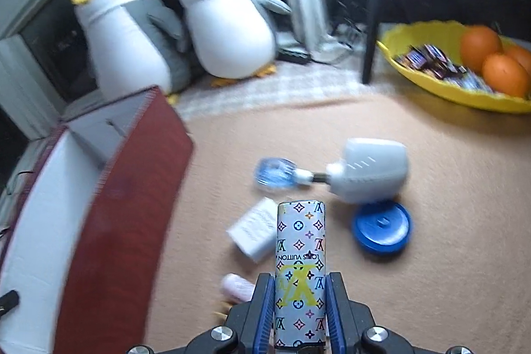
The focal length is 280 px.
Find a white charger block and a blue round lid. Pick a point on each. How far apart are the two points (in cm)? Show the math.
White charger block: at (253, 233), depth ≈ 22.6 cm
Blue round lid: at (381, 225), depth ≈ 22.2 cm
Gap across the image ≈ 10.5 cm
Depth gap = 22.6 − 22.2 = 0.4 cm
Distance = √(gap across the image² + depth gap²) = √(10.5² + 0.4²) = 10.5 cm
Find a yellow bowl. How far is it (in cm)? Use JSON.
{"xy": [445, 35], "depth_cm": 33.5}
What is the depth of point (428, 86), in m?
0.27
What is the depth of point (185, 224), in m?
0.27
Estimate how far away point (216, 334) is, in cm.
7.6
